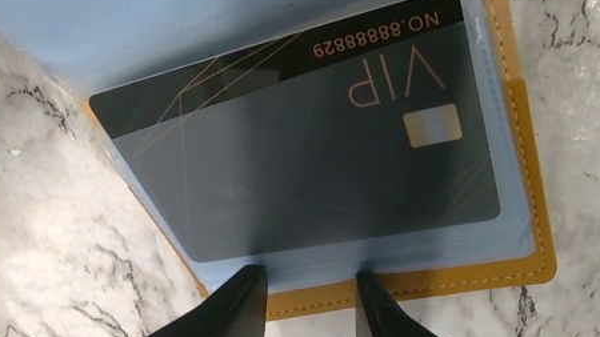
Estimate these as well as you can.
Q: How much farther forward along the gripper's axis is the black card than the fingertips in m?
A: For the fingertips to be even with the black card, the arm must advance 0.013 m.
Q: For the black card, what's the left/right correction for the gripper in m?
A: For the fingers to line up with the black card, the hand should shift 0.007 m right.
